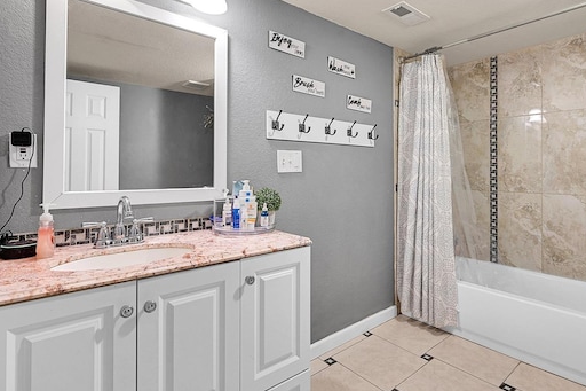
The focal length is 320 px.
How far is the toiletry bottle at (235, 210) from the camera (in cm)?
161.3
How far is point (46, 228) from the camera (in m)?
1.175
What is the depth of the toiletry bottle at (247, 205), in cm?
162.3
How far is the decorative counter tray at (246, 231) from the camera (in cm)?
159.3
